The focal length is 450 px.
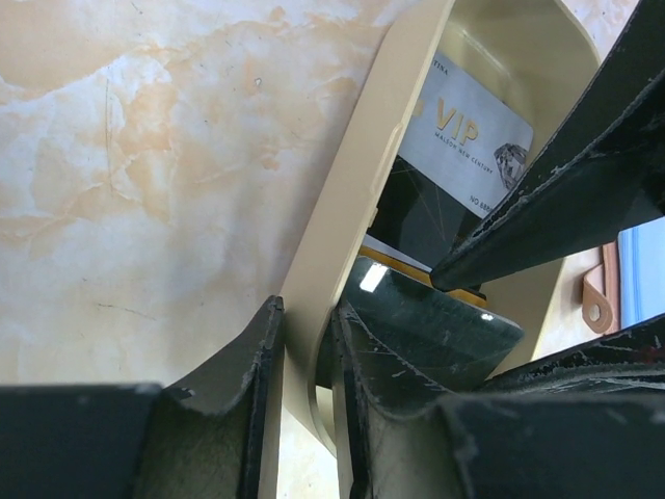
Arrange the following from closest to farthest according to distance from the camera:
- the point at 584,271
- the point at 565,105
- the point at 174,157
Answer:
the point at 174,157, the point at 565,105, the point at 584,271

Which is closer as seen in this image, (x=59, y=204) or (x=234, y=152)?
(x=59, y=204)

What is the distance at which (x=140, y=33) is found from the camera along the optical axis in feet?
0.45

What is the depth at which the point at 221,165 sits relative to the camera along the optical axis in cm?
15.6

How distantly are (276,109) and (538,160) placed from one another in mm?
91

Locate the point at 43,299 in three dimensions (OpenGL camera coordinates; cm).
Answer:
(-8.7, -1.5, -12.9)

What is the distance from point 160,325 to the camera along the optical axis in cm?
14.8

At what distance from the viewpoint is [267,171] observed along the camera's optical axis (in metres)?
0.17

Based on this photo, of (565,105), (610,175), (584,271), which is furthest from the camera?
(584,271)

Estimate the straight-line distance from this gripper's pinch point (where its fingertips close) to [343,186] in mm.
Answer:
43

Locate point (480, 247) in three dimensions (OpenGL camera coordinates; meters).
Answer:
(0.046, 0.000, -0.143)

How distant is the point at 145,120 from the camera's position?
0.14m

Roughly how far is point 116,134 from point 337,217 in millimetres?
75

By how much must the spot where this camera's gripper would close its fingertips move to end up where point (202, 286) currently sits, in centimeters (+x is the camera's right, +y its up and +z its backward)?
(-3.7, 0.6, -0.6)

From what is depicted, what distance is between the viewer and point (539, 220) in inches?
5.34

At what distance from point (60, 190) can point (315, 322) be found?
86 mm

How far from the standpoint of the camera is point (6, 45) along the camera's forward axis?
119mm

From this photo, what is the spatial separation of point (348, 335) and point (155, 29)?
0.11 m

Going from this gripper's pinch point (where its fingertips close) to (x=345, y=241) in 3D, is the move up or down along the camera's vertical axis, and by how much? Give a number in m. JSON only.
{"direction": "up", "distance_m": 0.022}

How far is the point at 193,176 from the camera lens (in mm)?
151

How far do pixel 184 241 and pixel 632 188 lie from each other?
13.8cm

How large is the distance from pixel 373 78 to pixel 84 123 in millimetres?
103

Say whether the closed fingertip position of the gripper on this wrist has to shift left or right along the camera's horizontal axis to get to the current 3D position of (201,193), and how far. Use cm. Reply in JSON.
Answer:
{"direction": "left", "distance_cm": 3.7}

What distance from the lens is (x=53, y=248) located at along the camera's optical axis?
12.9 cm

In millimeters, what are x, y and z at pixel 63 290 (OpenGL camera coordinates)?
(-82, -13, -132)

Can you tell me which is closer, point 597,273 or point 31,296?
point 31,296
